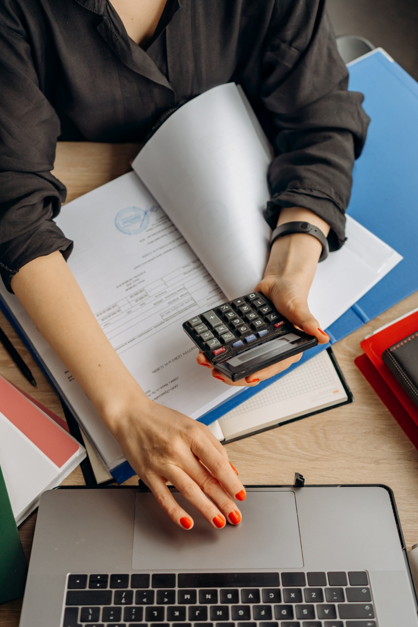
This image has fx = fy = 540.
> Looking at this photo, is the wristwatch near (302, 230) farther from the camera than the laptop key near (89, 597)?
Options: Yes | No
Yes
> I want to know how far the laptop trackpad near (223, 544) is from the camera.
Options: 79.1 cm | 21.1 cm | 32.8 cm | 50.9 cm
50.9 cm
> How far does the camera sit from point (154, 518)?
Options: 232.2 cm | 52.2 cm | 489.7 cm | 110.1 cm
52.2 cm
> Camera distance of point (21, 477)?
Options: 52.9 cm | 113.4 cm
52.9 cm
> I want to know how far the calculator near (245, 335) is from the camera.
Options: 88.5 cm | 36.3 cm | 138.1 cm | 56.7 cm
56.7 cm
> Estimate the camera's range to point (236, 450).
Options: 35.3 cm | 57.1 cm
57.1 cm
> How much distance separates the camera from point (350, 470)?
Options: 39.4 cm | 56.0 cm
56.0 cm
